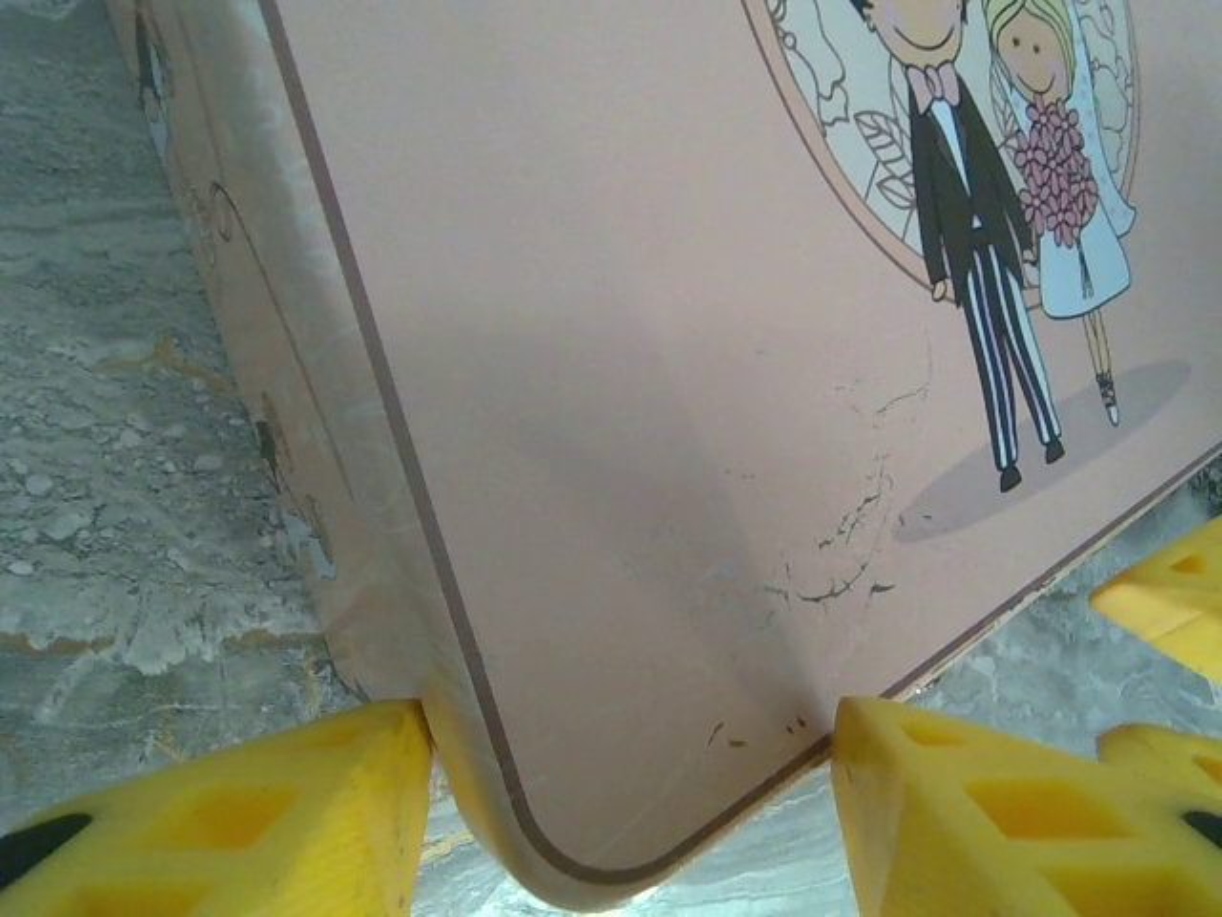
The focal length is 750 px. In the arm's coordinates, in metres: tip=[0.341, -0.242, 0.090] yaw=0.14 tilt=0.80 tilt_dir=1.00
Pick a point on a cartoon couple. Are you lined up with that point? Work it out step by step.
Cartoon couple: at (1062, 224)
Spot straight below the gripper: (630, 741)
Gap right in the picture: about 0.084 m
Gap up in the picture: about 0.082 m
Picture right, in the arm's axes = (cos(yaw), sin(yaw)) = (cos(0.14), sin(0.14)) = (0.990, 0.140)
Picture up, in the arm's axes = (-sin(yaw), cos(yaw)) = (-0.140, 0.990)
Move = gap right * picture right + gap up * picture up = 0.084 * (0.990, 0.140) + 0.082 * (-0.140, 0.990) = (0.072, 0.093) m
Goal = tip + move = (0.341, -0.242) + (0.072, 0.093) = (0.413, -0.149) m
Distance to move = sqrt(0.072^2 + 0.093^2) = 0.118 m
Lined up (within 0.02 m)? 0.118 >= 0.02, so no
